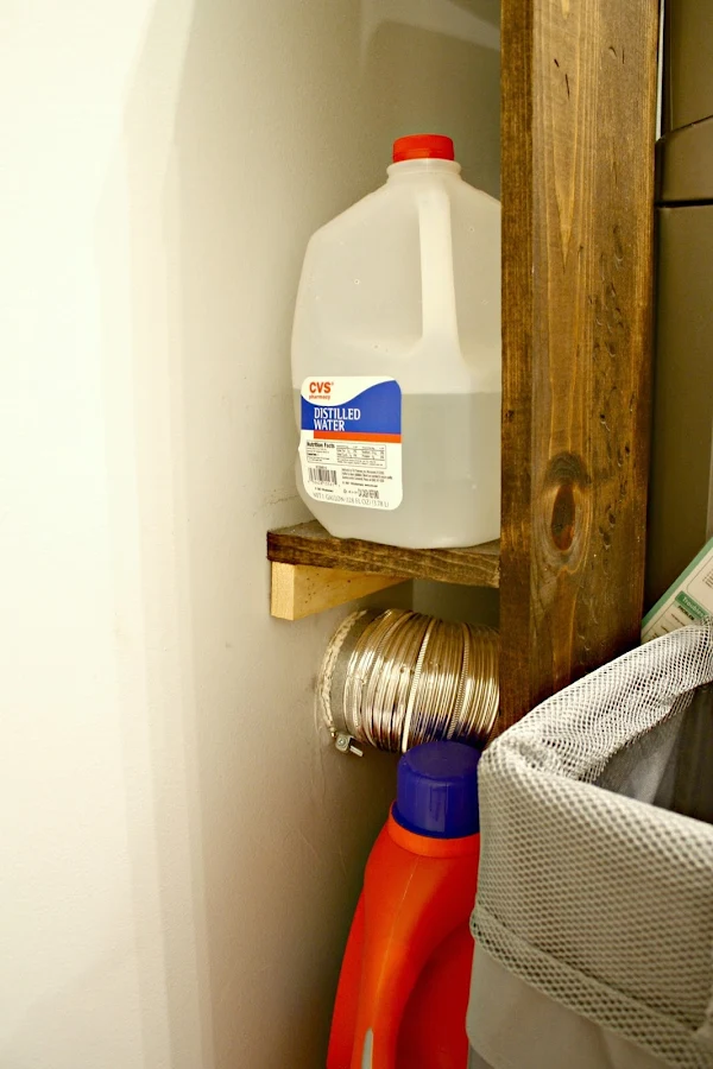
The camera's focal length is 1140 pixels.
The width across the blue bottle cap at [439, 790] works out to 0.054 meters.
Edge to edge, the blue and white label spans 0.066 meters.
Side to side, the width of the white plastic gallon jug is about 0.134 meters.
The distance from the camera to the blue bottle cap at [439, 790] is 0.761 meters.
